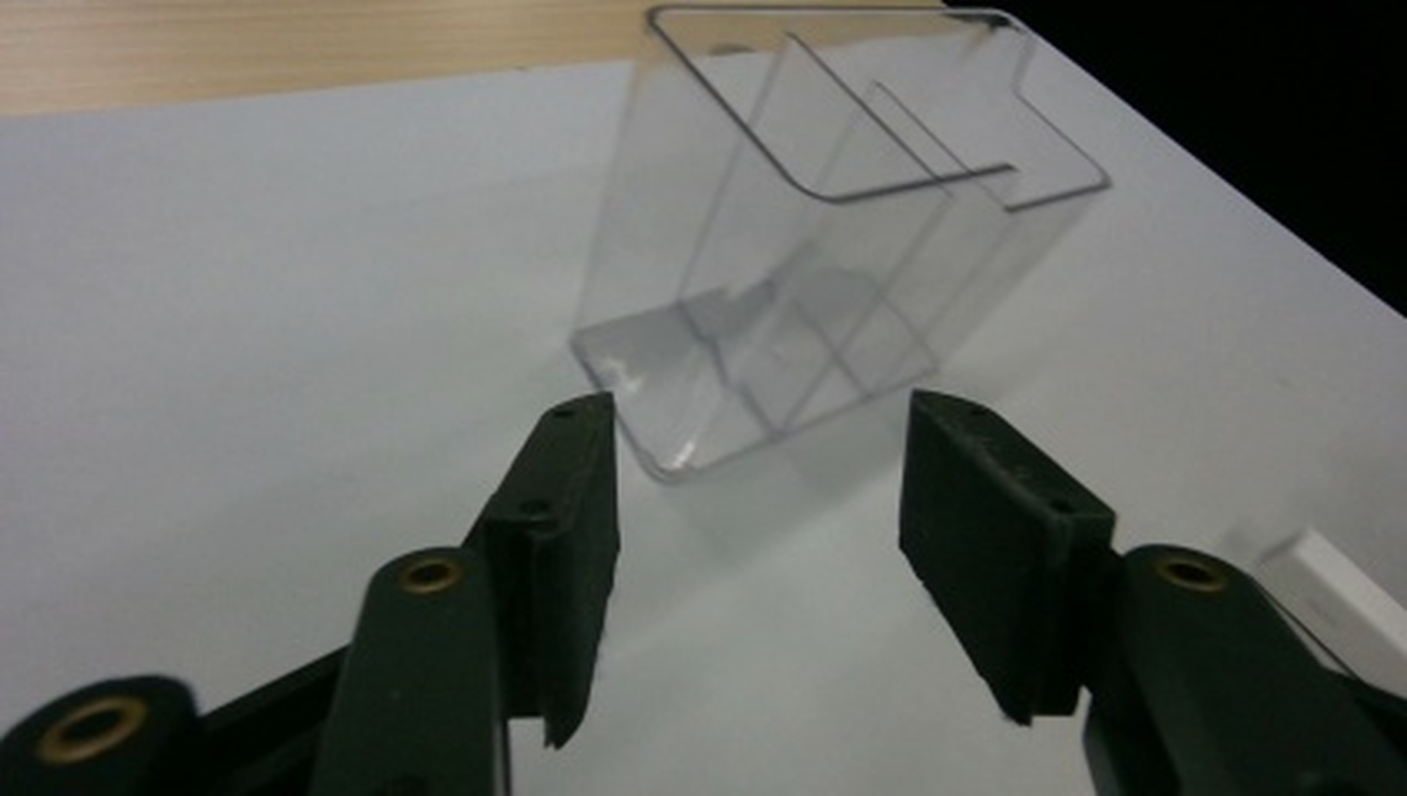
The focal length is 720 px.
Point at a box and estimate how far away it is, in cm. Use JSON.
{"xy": [831, 233], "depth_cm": 13.1}
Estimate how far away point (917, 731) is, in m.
0.181
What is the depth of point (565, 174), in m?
0.268
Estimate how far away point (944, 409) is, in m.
0.094
